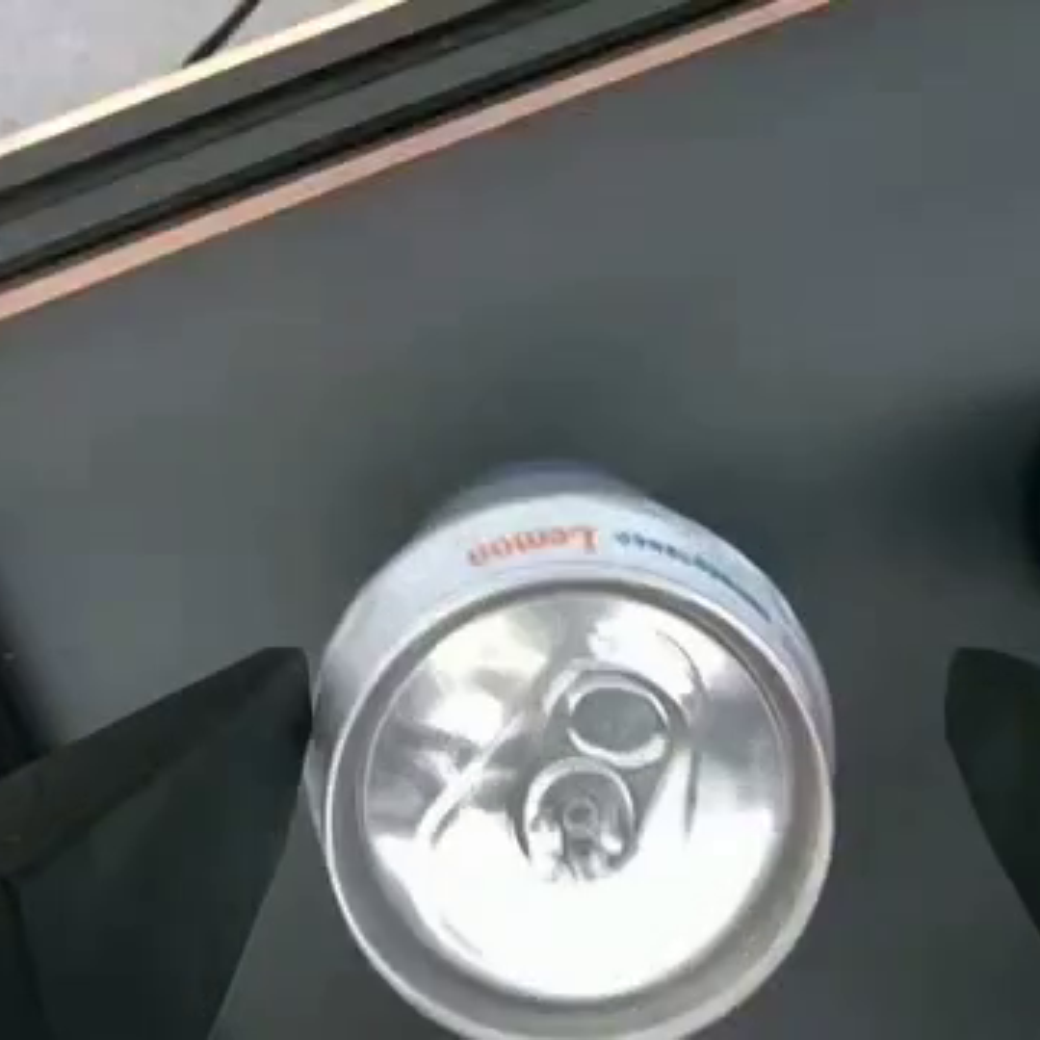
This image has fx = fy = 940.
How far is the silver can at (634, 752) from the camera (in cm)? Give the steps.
True span ≈ 5.7 cm
Edge pixels: (316, 752), (833, 752)
Span in the image = 833 − 316 = 517 px
Depth = focal length × true span / span in the image = 940 × 5.7 / 517 = 10.4 cm
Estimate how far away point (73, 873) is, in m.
0.06
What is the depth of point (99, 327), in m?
0.21
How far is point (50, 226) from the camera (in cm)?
19.7
